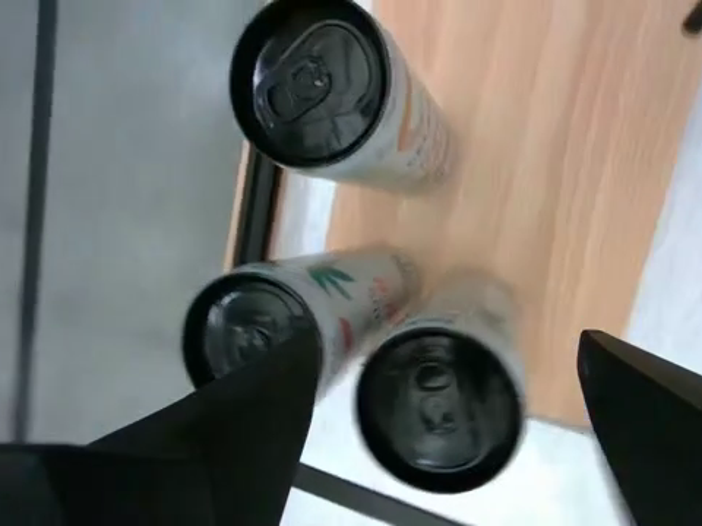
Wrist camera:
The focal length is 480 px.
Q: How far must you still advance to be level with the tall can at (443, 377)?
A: 3.1 cm
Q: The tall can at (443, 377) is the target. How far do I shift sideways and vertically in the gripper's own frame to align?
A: right 0.3 cm; down 2.7 cm
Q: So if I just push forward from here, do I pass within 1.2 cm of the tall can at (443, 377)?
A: no
